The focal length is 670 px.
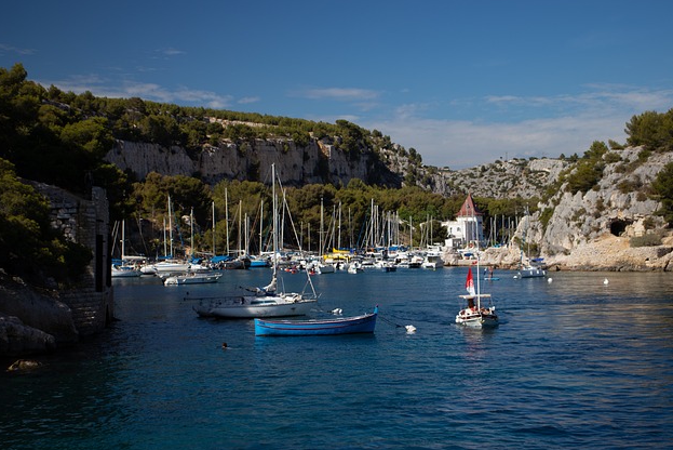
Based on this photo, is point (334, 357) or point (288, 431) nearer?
point (288, 431)

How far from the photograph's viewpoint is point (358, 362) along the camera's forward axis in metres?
23.9

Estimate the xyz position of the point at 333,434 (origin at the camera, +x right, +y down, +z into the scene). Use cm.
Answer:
(-8, 482, 1545)

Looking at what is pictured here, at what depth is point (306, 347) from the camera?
27383 millimetres

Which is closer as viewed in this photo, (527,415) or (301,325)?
(527,415)

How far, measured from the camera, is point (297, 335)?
29773mm

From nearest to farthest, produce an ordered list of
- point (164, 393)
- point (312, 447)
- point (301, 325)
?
point (312, 447), point (164, 393), point (301, 325)

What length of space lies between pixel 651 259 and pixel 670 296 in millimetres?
30990

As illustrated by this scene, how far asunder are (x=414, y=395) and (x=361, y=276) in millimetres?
57480

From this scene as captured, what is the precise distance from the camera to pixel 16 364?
847 inches

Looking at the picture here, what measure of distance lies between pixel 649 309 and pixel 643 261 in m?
38.5

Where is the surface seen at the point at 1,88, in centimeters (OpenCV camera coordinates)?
(-1543, -629, 3088)

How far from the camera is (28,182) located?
1077 inches

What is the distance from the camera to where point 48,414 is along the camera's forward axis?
1687 centimetres

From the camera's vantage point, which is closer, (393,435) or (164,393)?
(393,435)

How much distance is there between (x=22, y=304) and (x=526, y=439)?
681 inches

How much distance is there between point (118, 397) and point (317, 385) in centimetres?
576

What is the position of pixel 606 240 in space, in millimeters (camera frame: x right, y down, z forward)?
(31868, 1852, 79197)

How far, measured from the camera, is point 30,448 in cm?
1443

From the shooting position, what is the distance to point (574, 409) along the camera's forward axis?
56.7ft

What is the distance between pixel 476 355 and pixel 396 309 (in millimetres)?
15163

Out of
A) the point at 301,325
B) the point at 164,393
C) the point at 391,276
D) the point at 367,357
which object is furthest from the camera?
the point at 391,276

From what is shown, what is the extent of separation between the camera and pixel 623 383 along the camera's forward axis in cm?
2000
